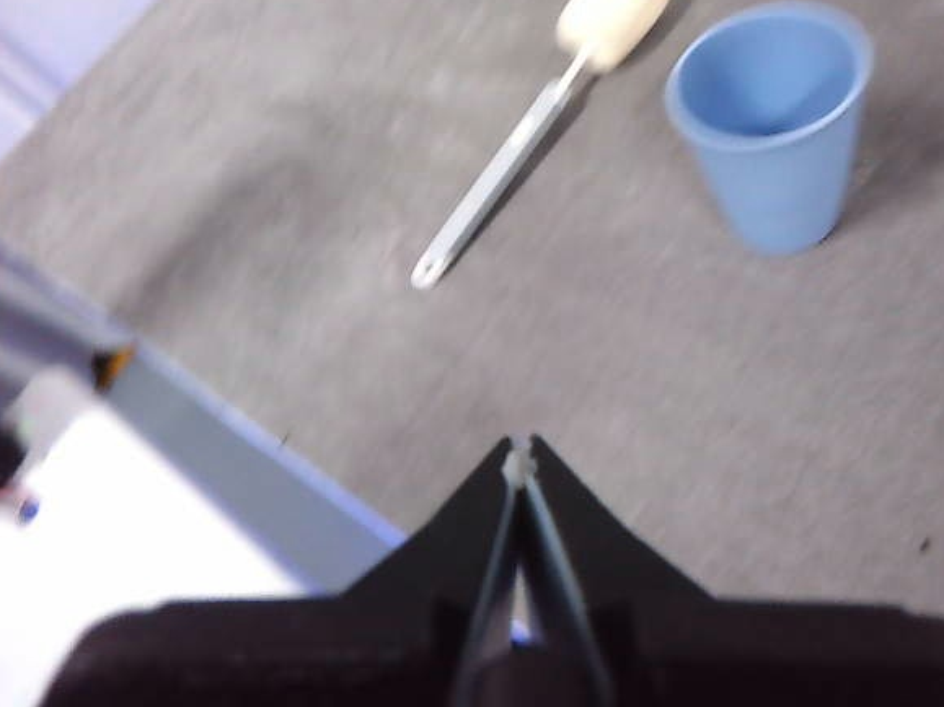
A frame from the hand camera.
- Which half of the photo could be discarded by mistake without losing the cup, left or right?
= left
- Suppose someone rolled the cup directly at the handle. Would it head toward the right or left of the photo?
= left
